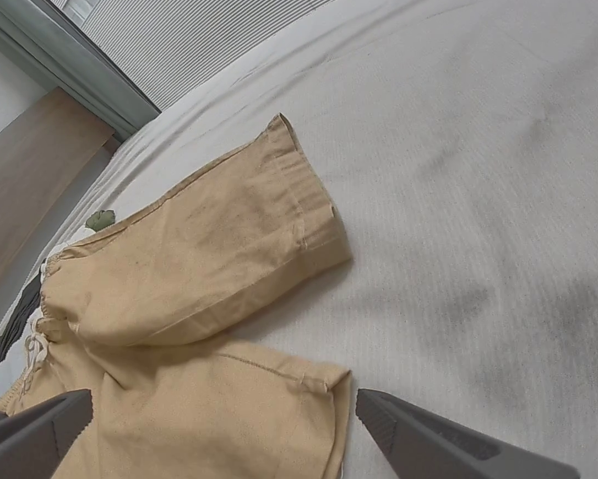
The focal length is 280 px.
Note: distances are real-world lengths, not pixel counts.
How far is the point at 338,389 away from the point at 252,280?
3.02 inches

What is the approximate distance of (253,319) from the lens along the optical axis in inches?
6.71

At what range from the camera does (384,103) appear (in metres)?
0.249

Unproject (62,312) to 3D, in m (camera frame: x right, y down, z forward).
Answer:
(-0.268, 0.085, 0.247)

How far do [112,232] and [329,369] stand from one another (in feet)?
1.429

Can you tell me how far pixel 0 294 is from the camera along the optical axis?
63.2 centimetres

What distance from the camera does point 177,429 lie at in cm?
12.2

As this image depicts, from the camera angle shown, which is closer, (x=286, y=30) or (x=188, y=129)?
(x=188, y=129)

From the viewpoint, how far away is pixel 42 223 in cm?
86.2

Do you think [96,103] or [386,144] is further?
[96,103]

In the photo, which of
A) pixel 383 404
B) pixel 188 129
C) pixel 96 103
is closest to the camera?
pixel 383 404

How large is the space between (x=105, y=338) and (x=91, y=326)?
0.083ft

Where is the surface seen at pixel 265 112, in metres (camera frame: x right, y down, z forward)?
(-0.042, -0.180, 0.386)

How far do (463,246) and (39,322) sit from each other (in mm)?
494

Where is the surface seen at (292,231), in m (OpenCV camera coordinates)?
(-0.004, -0.005, 0.170)

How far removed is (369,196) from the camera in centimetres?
18.6

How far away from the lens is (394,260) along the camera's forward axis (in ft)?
0.484

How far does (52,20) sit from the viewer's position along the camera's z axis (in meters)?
0.743

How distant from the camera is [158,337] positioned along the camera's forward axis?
16.9cm

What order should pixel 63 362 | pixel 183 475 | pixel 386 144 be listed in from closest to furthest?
pixel 183 475, pixel 386 144, pixel 63 362

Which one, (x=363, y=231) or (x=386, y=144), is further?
(x=386, y=144)

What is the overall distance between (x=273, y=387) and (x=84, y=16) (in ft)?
5.323

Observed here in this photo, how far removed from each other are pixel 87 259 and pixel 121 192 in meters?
0.262
